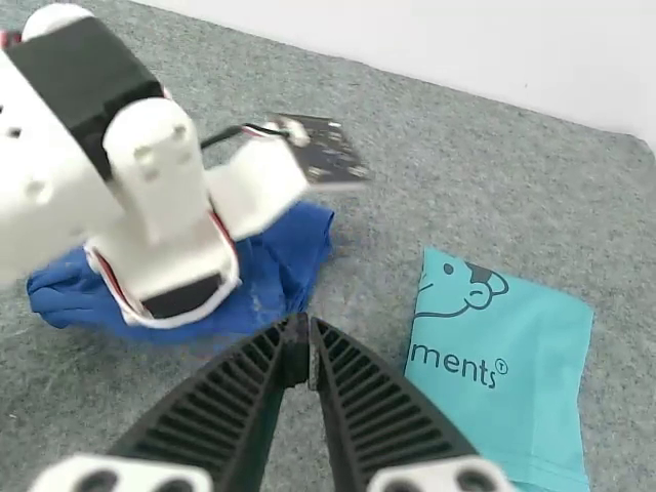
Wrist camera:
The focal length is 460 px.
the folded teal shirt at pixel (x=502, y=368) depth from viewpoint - 0.34 meters
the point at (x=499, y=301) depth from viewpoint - 0.37 meters
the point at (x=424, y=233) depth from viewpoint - 0.42 meters
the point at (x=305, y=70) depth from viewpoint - 0.49 meters
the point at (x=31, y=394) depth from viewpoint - 0.27 meters
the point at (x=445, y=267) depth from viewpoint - 0.38 meters
